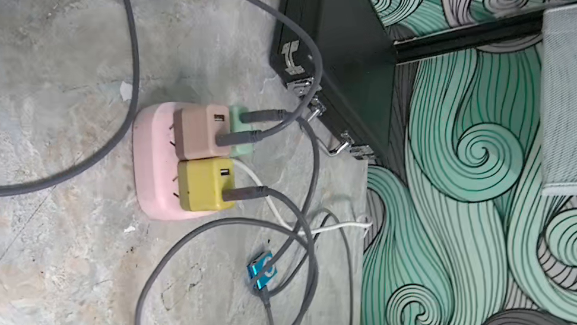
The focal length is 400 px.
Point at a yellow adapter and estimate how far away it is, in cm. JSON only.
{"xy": [203, 174], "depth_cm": 33.1}
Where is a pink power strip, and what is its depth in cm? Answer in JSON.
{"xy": [156, 160], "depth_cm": 33.4}
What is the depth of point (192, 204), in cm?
34.0
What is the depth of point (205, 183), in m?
0.330
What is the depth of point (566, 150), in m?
0.585
